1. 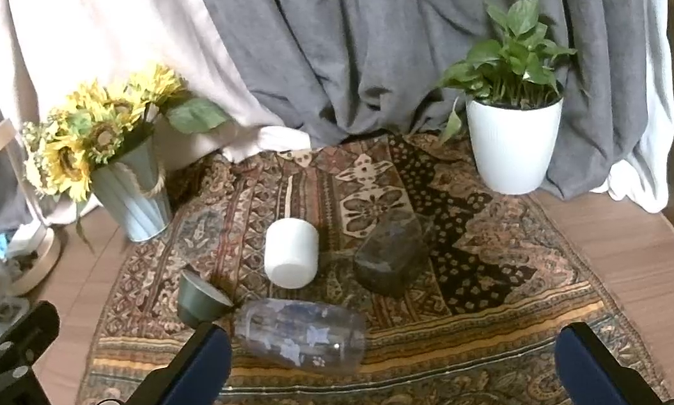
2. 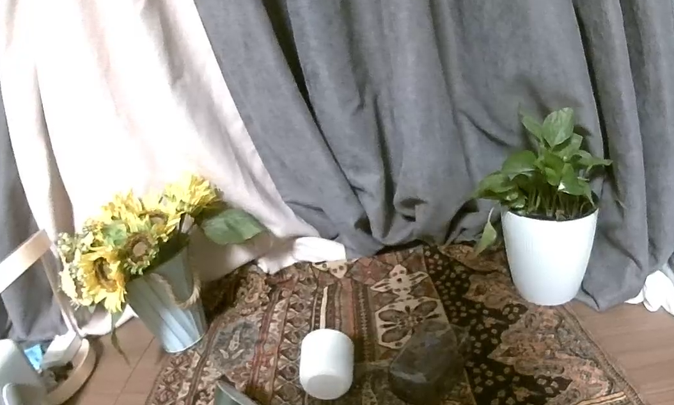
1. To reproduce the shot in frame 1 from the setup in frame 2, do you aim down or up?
Down
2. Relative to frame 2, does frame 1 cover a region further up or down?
Down
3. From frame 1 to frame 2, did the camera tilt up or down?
Up
